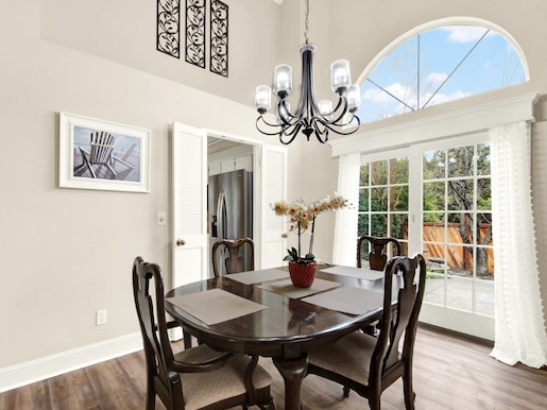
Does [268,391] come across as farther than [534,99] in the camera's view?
No

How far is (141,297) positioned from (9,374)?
5.64 ft

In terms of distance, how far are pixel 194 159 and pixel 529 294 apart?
10.4ft

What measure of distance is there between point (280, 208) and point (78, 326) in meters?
1.95

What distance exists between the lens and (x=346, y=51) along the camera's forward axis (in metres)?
3.93

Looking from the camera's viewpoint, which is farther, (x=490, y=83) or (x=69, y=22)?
(x=490, y=83)

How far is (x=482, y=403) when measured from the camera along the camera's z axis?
1876mm

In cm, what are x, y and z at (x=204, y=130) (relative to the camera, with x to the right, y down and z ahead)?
(-74, -79, 304)

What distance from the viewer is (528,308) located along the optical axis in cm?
241

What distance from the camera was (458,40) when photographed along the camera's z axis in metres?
3.11

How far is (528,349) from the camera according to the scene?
7.82ft

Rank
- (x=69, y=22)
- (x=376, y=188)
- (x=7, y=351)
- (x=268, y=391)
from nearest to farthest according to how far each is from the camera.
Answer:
(x=268, y=391), (x=7, y=351), (x=69, y=22), (x=376, y=188)

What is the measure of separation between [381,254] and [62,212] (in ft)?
8.78

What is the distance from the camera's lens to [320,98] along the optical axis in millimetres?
4126

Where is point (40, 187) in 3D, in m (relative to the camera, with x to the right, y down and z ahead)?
(-1.77, -0.13, 2.09)

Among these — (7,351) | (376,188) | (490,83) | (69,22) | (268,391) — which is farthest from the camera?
(376,188)

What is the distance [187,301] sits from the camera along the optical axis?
151 centimetres

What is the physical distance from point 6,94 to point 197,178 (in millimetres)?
1573

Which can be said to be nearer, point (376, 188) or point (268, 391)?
point (268, 391)

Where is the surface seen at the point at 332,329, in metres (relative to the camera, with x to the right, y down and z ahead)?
(0.25, 0.53, 1.21)

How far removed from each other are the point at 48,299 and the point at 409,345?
2516 mm

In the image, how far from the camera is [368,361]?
1.50 meters

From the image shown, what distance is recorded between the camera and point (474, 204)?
287 centimetres
